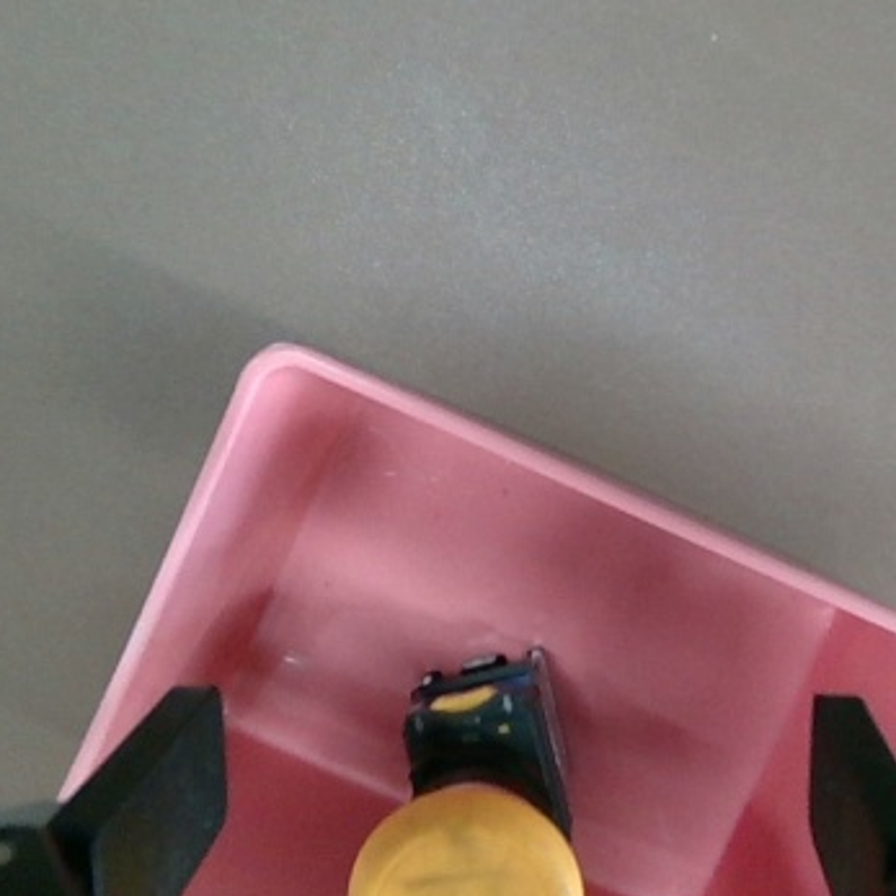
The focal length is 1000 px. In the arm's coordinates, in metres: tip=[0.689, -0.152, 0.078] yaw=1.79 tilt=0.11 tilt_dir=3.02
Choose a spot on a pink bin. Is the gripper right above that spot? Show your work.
Pink bin: pixel (639, 571)
Going straight down, the gripper lands at: (533, 600)
Offset right in the image ≈ 0.026 m
Offset up in the image ≈ 0.006 m
Image right, in the arm's axes = (cos(yaw), sin(yaw)) = (cos(1.79), sin(1.79)) = (-0.217, 0.976)
Image up, in the arm's axes = (-sin(yaw), cos(yaw)) = (-0.976, -0.217)
Move = offset right · image right + offset up · image up = 0.026 · (-0.217, 0.976) + 0.006 · (-0.976, -0.217) = (-0.011, 0.024) m
New position = tip + move = (0.689, -0.152) + (-0.011, 0.024) = (0.678, -0.128) m
Length of the move = √((-0.011)² + 0.024²) = 0.026 m
Lined up (within 0.02 m)? 0.026 ≥ 0.02, so no
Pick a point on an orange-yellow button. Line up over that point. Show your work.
Orange-yellow button: pixel (463, 886)
Going straight down, the gripper lands at: (533, 600)
Offset right in the image ≈ -0.010 m
Offset up in the image ≈ -0.026 m
Image right, in the arm's axes = (cos(yaw), sin(yaw)) = (cos(1.79), sin(1.79)) = (-0.217, 0.976)
Image up, in the arm's axes = (-sin(yaw), cos(yaw)) = (-0.976, -0.217)
Move = offset right · image right + offset up · image up = -0.010 · (-0.217, 0.976) + (-0.026) · (-0.976, -0.217) = (0.028, -0.004) m
New position = tip + move = (0.689, -0.152) + (0.028, -0.004) = (0.717, -0.156) m
Length of the move = √(0.028² + (-0.004)²) = 0.028 m
Lined up to begin with (within 0.02 m)? 0.028 ≥ 0.02, so no
